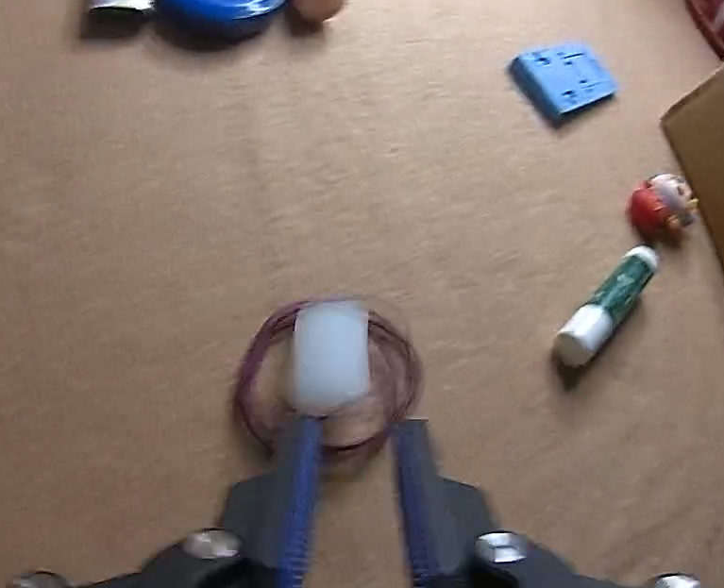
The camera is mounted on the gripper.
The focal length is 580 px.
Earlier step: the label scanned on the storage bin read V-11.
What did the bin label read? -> V-11
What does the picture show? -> A gripper's two jaws reach toward a whitish object and a loop of dark purplish cord on a brown surface, with a few small items scattered around.
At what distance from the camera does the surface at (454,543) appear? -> Roughly 8.1cm from the viewpoint.
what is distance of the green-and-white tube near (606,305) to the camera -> Maybe 21.2cm.
